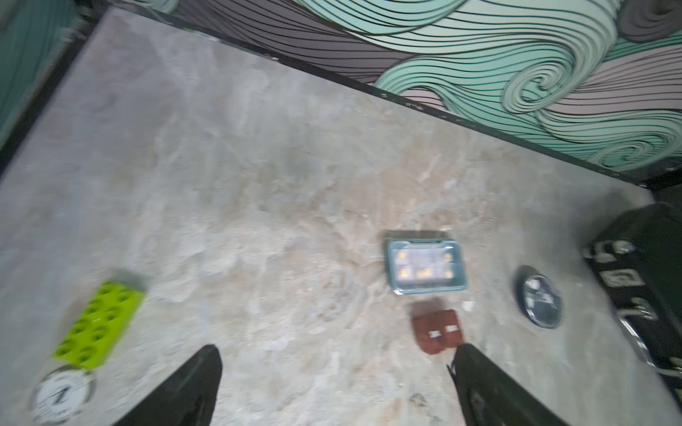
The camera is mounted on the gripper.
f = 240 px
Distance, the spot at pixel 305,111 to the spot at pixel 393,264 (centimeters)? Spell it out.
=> Twenty-five centimetres.
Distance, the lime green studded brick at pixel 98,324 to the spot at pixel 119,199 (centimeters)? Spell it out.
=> Thirteen centimetres.
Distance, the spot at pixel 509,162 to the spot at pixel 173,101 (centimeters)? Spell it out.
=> Fifty-seven centimetres.
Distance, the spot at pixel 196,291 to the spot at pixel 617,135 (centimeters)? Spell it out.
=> Seventy-eight centimetres.
